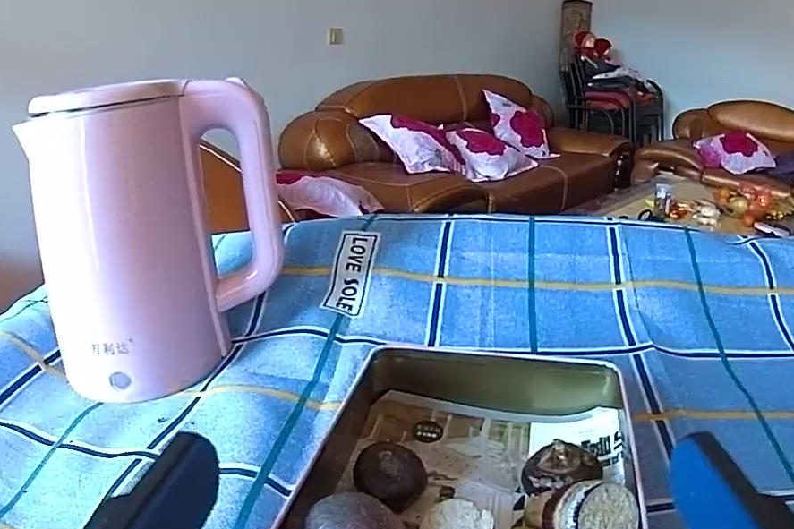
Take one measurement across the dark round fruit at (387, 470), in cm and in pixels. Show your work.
Actual span ≈ 3.7 cm
Opposite edges: (358, 454), (423, 491)
Span in pixels = √((423 - 358)² + (491 - 454)²) = 75 px
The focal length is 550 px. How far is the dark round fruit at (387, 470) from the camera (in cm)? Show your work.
Distance from the camera = focal length · actual span / span in pixels = 550 · 3.7 / 75 = 27.1 cm
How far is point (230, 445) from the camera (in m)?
0.296
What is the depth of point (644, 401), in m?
0.344
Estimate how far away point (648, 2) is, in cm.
380.9
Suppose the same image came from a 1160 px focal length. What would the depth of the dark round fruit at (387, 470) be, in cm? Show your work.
Distance from the camera = focal length · actual span / span in pixels = 1160 · 3.7 / 75 = 57.2 cm
